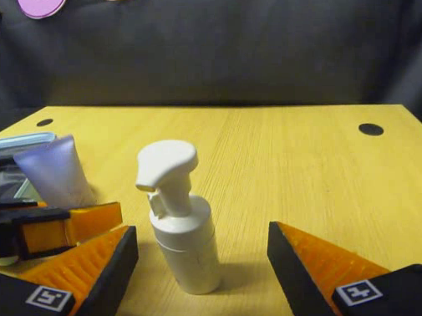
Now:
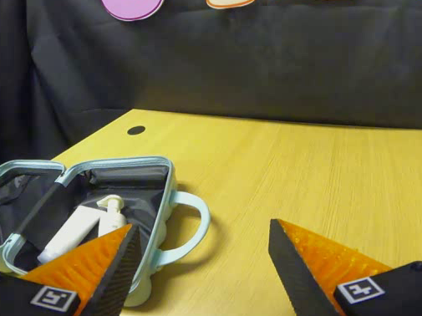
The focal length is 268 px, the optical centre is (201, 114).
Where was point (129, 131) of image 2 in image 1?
[39, 124]
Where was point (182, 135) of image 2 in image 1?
[85, 124]
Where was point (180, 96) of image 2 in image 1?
[83, 88]
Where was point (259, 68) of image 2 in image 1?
[150, 54]
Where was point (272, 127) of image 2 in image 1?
[167, 111]
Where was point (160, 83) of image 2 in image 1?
[65, 76]
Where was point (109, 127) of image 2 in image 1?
[22, 122]
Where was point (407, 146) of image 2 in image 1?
[305, 119]
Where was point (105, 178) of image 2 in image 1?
[3, 158]
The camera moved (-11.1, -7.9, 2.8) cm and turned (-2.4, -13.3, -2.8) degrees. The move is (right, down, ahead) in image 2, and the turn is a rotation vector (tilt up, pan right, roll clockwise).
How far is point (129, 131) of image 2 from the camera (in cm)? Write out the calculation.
In image 1: (39, 124)
Lens distortion: too large to triangulate
Depth by eye: about 80.8 cm
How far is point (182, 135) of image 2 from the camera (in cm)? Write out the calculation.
In image 1: (85, 124)
Lens distortion: too large to triangulate
Depth by eye: about 73.5 cm
